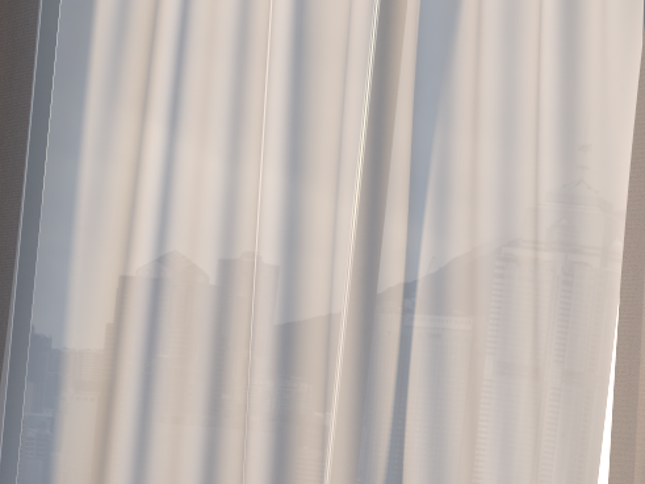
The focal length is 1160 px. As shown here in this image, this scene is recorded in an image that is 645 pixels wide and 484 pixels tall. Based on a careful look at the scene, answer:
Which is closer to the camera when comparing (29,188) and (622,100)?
(29,188)

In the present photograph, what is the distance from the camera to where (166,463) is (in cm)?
264

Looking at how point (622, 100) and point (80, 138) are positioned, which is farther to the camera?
point (622, 100)

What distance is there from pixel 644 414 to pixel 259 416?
0.99 metres

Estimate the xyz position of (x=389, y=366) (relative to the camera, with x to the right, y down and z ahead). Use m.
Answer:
(0.16, 0.29, 2.72)

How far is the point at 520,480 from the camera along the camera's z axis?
2.84m

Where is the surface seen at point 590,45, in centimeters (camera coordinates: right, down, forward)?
(66, -49, 284)

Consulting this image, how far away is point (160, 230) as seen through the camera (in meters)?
2.65

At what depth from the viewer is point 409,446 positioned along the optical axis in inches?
111

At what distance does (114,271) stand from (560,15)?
49.6 inches

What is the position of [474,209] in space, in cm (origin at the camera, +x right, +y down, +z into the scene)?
(37, -8, 281)

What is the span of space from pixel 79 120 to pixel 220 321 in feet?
1.76

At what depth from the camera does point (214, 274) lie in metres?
2.66

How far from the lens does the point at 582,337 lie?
288cm

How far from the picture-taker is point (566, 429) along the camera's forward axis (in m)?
2.91

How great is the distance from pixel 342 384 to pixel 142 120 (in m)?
0.78

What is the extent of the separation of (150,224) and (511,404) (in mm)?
979

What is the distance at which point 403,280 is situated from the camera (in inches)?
108

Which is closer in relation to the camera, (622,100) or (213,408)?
(213,408)

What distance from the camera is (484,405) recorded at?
9.34 feet

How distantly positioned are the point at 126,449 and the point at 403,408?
66 centimetres
